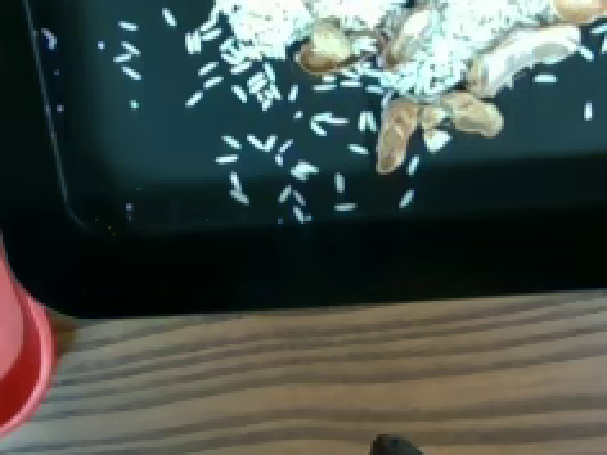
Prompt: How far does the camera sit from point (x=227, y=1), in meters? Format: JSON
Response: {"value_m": 0.250}

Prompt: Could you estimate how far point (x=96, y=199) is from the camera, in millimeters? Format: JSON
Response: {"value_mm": 279}

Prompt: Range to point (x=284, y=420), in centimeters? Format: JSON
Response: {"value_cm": 32.2}

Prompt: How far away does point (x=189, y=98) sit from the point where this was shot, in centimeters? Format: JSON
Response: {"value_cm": 26.4}

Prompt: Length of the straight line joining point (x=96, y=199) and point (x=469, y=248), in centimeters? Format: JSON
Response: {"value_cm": 12.3}

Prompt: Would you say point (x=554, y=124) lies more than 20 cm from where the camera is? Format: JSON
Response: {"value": true}

